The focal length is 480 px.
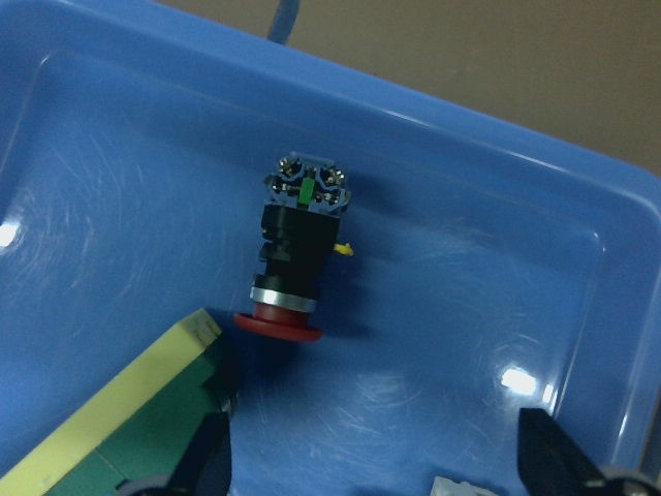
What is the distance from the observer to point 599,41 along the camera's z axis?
0.237 m

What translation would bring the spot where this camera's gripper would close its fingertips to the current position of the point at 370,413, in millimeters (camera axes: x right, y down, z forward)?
(5, 19, 63)

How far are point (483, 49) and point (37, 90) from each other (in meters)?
0.214

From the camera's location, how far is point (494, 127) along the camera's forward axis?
0.659 feet

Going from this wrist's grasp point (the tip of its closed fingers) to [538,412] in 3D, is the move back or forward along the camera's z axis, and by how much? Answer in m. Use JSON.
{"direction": "back", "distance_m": 0.021}

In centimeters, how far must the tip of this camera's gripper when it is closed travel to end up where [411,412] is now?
7.1

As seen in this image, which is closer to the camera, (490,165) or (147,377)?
(147,377)

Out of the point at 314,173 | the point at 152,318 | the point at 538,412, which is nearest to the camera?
the point at 538,412

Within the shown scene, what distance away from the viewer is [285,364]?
224mm

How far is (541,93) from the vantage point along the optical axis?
235 mm

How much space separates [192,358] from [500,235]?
149 millimetres

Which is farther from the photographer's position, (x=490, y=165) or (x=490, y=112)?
(x=490, y=112)

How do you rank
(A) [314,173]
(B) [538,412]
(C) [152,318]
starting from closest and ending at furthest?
(B) [538,412], (A) [314,173], (C) [152,318]

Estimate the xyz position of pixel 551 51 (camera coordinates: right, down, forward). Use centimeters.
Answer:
(10.8, -9.8, 23.6)

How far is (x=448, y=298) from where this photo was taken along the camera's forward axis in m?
0.227

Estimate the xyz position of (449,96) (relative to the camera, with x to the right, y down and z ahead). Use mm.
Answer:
(57, -75, 233)

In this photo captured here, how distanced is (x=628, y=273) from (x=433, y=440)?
0.117m

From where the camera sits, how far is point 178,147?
22.5cm

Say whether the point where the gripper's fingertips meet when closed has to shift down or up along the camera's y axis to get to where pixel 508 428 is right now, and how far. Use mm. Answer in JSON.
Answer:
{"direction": "down", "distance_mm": 27}

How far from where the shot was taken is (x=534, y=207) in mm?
228

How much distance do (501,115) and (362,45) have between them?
76 millimetres

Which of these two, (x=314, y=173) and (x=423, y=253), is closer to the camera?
(x=314, y=173)

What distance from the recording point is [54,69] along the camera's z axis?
22.4 cm

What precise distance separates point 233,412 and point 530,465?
0.428 ft

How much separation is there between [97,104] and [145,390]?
135mm

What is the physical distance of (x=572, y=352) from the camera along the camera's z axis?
8.98 inches

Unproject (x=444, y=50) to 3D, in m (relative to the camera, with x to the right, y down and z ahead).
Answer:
(0.054, -0.098, 0.234)
